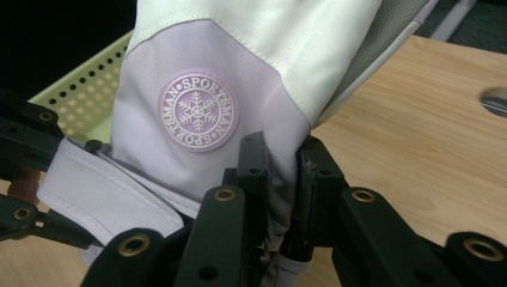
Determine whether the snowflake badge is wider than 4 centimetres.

Nope.

